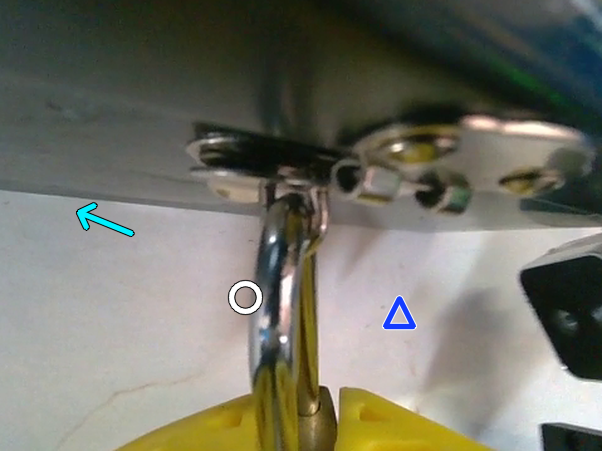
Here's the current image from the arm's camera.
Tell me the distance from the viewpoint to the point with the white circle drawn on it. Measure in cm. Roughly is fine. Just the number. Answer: 12
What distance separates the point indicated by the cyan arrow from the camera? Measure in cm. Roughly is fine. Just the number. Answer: 9
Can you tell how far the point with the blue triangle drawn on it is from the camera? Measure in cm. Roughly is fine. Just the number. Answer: 16
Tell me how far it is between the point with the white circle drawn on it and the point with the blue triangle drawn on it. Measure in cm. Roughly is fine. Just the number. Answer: 6
